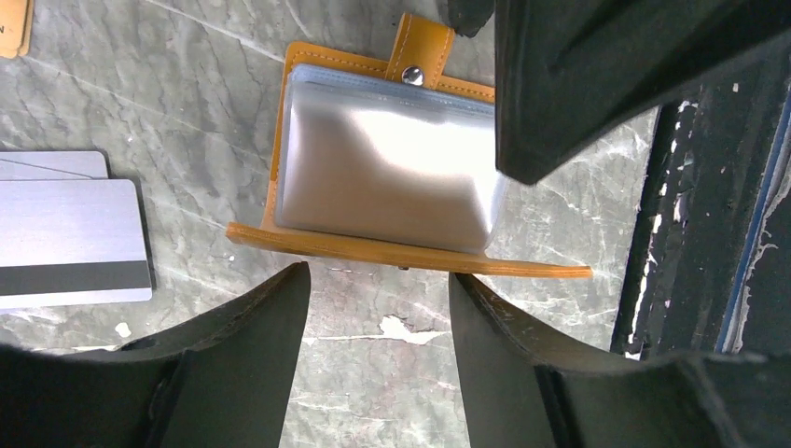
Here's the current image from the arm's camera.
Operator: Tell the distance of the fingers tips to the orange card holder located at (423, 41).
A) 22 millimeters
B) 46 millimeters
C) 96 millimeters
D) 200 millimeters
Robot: C
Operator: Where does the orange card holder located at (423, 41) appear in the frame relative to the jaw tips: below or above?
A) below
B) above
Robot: B
